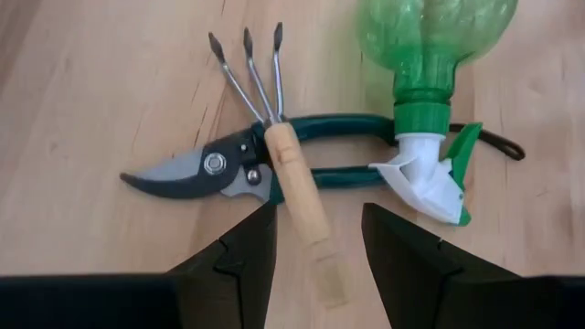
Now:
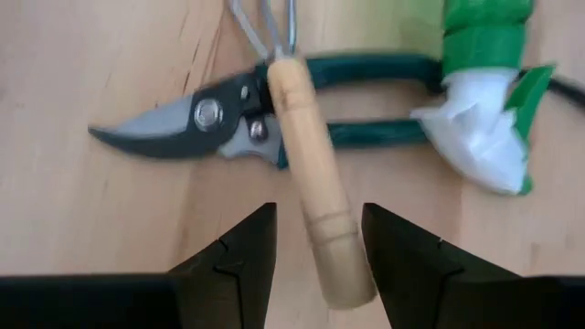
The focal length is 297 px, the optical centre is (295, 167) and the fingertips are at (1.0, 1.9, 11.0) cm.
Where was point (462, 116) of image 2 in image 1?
[407, 166]
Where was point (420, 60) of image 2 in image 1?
[378, 119]
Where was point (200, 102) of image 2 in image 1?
[210, 154]
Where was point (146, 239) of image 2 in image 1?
[162, 264]
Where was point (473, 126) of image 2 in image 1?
[416, 174]
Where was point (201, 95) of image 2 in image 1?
[209, 148]
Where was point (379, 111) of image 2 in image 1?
[349, 160]
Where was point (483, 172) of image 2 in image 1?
[427, 208]
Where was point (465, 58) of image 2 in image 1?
[408, 124]
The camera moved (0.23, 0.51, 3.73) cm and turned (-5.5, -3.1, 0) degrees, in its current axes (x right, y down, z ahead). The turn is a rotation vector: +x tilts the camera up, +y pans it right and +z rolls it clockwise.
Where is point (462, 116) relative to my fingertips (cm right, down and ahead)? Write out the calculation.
Match in image 1: (407, 166)
Lens distortion: small
Without the rotation = (407, 166) rotated by (5.5, 3.1, 0) degrees = (426, 137)
Disparity in x = 426 - 462 = -36 px
Pixels from centre = 426 - 295 = 131 px
Depth = (focal length * move right - pixels from centre * move ahead) / disparity = (297 * 0.23 - 131 * 3.73) / (-36) = (68.31 - 488.63) / (-36) = -420.32 / (-36) = 11.7 cm
Right of the camera = (x - centre x) * depth / focal length = (462 - 295) * 11.7 / 297 = 6.6 cm
Down from the camera = (y - centre y) * depth / focal length = (116 - 167) * 11.7 / 297 = -2.0 cm
Offset = (right, down, depth) - fingertips = (6.6, -2.0, 11.7) - (1.0, 1.9, 11.0) = (5.6, -3.9, 0.7) cm
Would the fingertips close on that exact spot? no
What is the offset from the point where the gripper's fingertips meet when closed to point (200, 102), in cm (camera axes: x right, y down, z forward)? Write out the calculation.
Match in image 1: (210, 154)
Lens distortion: small
Without the rotation = (210, 154) rotated by (5.5, 3.1, 0) degrees = (226, 126)
Disparity in x = 226 - 200 = 26 px
Pixels from centre = 226 - 295 = -69 px
Depth = (focal length * move right - pixels from centre * move ahead) / disparity = (297 * 0.23 - (-69) * 3.73) / 26 = (68.31 - (-257.37)) / 26 = 325.68 / 26 = 12.5 cm
Right of the camera = (x - centre x) * depth / focal length = (200 - 295) * 12.5 / 297 = -4.0 cm
Down from the camera = (y - centre y) * depth / focal length = (102 - 167) * 12.5 / 297 = -2.7 cm
Offset = (right, down, depth) - fingertips = (-4.0, -2.7, 12.5) - (1.0, 1.9, 11.0) = (-5.0, -4.6, 1.5) cm
Would the fingertips close on that exact spot? no
